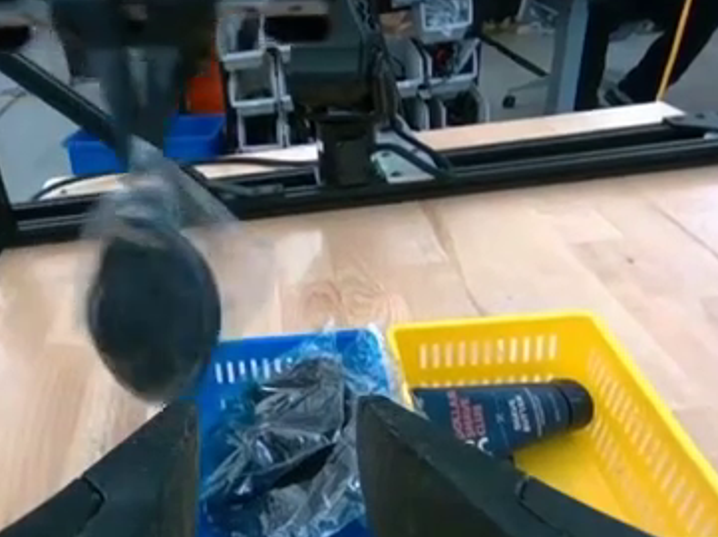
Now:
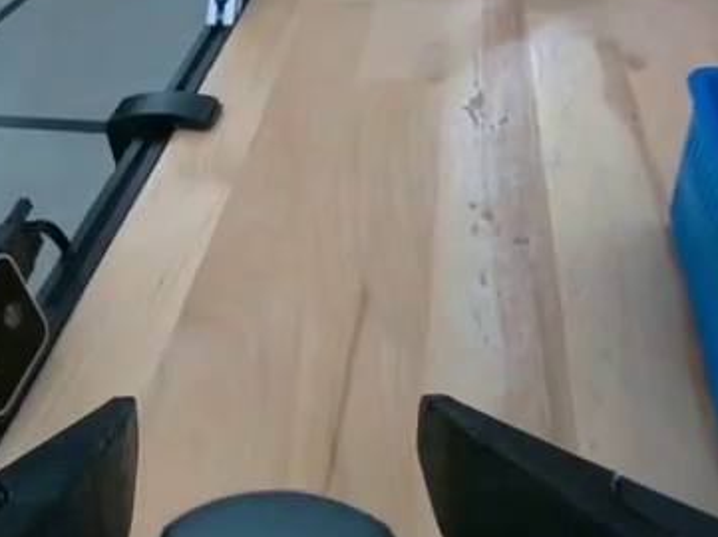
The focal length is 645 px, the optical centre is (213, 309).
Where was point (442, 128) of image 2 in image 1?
[90, 381]
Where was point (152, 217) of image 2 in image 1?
out of view
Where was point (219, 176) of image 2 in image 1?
out of view
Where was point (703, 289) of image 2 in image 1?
hidden
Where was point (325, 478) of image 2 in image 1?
out of view
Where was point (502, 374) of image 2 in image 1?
out of view
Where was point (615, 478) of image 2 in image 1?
on the gripper
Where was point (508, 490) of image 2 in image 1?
on the gripper
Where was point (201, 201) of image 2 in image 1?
out of view
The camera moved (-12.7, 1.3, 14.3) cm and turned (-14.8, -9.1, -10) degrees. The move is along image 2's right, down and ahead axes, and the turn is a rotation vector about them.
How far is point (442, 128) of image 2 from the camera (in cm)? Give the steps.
Match in image 1: (90, 381)
Lens distortion: small
Corrected for the turn = (90, 381) rotated by (14.8, 9.1, 10) degrees = (197, 201)
Parallax in x = 197 - 442 = -245 px
Pixels from centre = 197 - 213 = -16 px
Depth = (focal length · move right - pixels from centre · move ahead) / parallax = (645 · (-12.7) - (-16) · 14.3) / (-245) = (-8191.5 - (-228.8)) / (-245) = -7962.7 / (-245) = 32.5 cm
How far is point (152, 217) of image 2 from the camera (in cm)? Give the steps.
Match in image 1: out of view, so can't triangulate
Depth ≈ 29.8 cm
